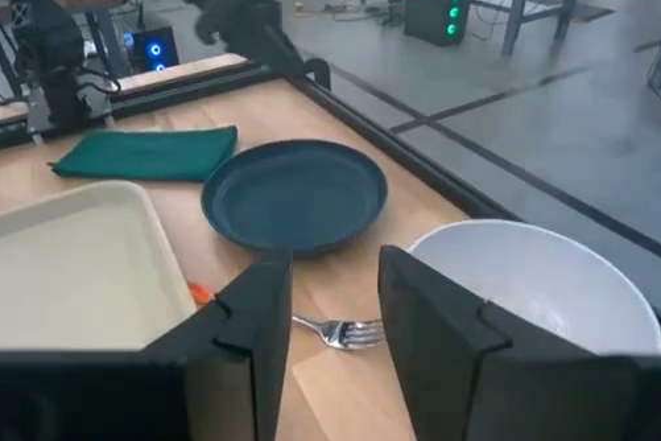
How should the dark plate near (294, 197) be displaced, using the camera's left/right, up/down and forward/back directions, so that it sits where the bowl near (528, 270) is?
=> Right: 0.178 metres, down: 0.059 metres and back: 0.172 metres
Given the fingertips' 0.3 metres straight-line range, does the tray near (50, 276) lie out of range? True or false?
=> True
